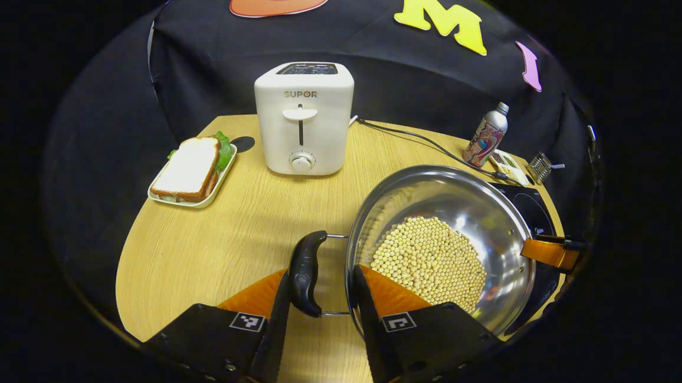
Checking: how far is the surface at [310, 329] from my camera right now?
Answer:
About 133 mm
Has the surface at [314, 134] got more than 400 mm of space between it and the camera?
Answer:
No
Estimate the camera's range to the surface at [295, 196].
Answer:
About 241 mm
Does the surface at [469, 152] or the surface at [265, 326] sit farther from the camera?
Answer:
The surface at [469, 152]
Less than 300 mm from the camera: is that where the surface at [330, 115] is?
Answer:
Yes
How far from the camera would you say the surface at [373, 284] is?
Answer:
About 113 mm
